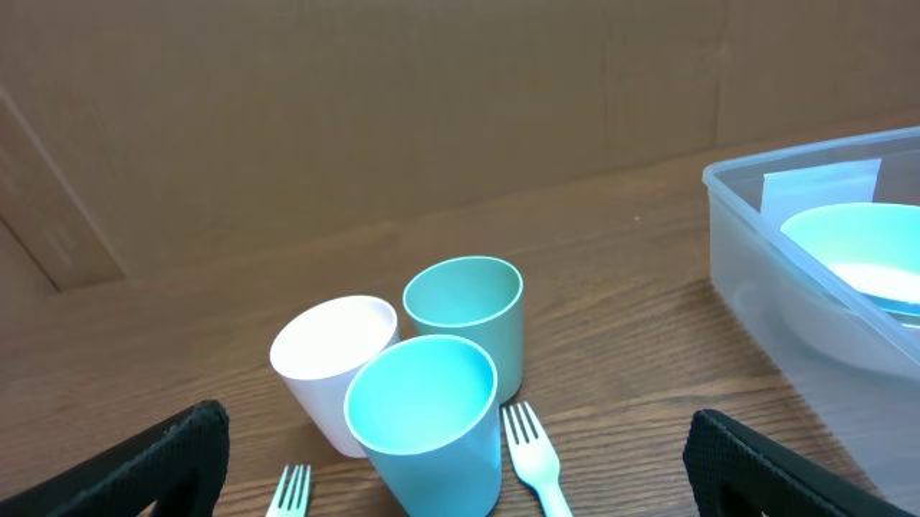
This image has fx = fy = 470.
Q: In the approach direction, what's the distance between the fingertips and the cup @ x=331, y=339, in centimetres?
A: Roughly 17.7 centimetres
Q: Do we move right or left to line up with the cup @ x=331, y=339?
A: Left
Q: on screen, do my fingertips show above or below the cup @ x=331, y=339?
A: Below
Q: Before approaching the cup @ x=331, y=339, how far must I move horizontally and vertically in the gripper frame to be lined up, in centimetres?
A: 8.4 centimetres left, 10.7 centimetres down
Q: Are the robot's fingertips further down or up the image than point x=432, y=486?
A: Up
